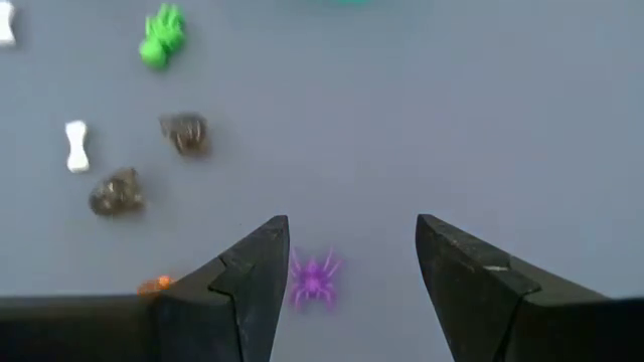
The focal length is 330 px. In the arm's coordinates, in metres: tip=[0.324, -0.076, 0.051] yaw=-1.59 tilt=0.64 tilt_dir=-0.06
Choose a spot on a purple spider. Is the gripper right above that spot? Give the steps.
Purple spider: at (314, 279)
Going straight down, the gripper lands at: (338, 248)
Gap right in the picture: about -0.012 m
Gap up in the picture: about -0.014 m
Picture right, in the arm's axes = (cos(yaw), sin(yaw)) = (cos(-1.59), sin(-1.59)) = (-0.019, -1.000)
Picture up, in the arm's axes = (-sin(yaw), cos(yaw)) = (1.000, -0.019)
Move = gap right * picture right + gap up * picture up = -0.012 * (-0.019, -1.000) + (-0.014) * (1.000, -0.019) = (-0.014, 0.012) m
New position = tip + move = (0.324, -0.076) + (-0.014, 0.012) = (0.310, -0.064) m
Distance to move = sqrt((-0.014)^2 + 0.012^2) = 0.018 m
Lined up (within 0.02 m)? 0.018 < 0.02, so yes
